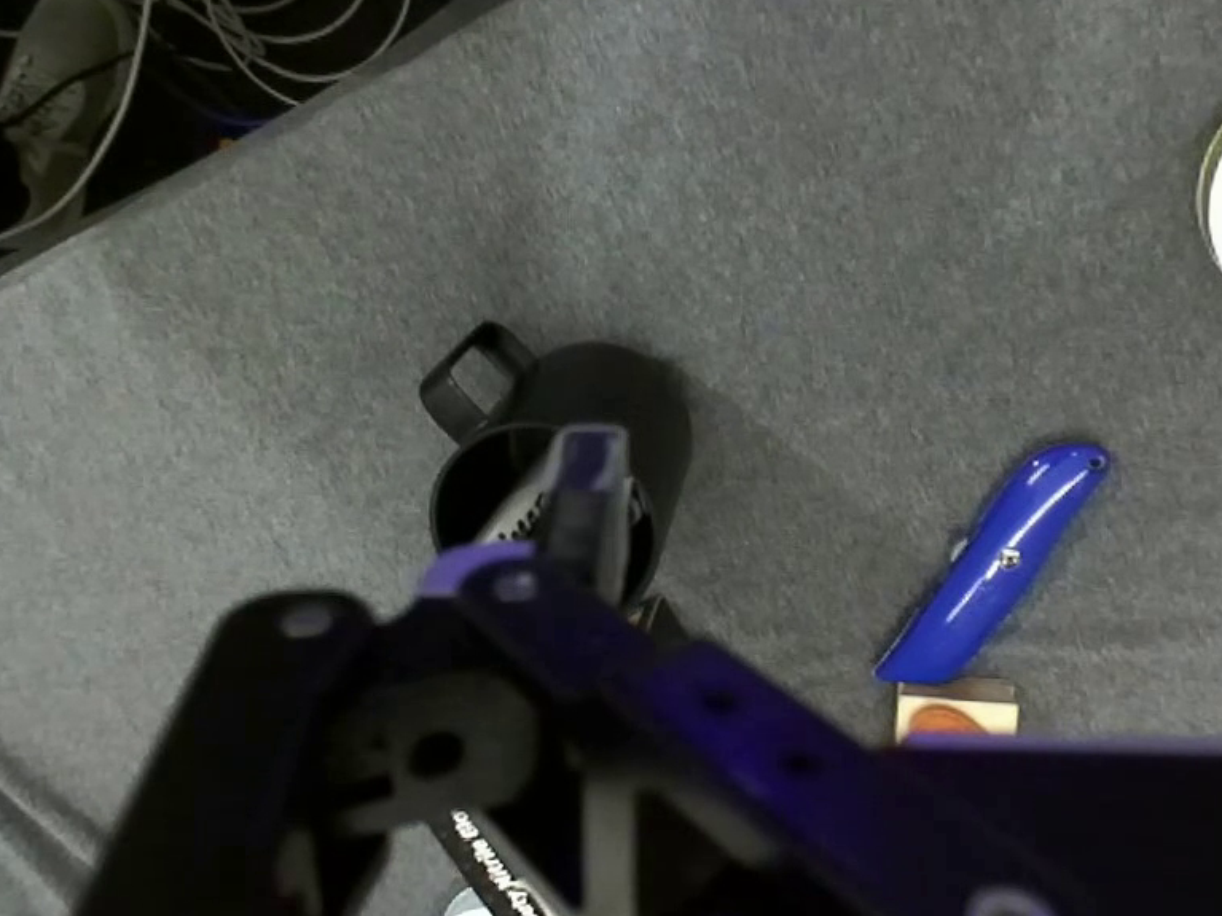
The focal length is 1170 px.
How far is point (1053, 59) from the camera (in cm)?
43.4
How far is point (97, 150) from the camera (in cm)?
130.1
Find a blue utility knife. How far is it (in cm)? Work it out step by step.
Position in the image: (1037, 502)
Endpoints: (964, 545), (1027, 588)
Size in the image = sqrt((1027 - 964)^2 + (588 - 545)^2) = 76 px
Physical size ≈ 3.2 cm
Distance = focal length * physical size / size in the image = 1170 * 3.2 / 76 = 49.3 cm
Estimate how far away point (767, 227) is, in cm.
47.1
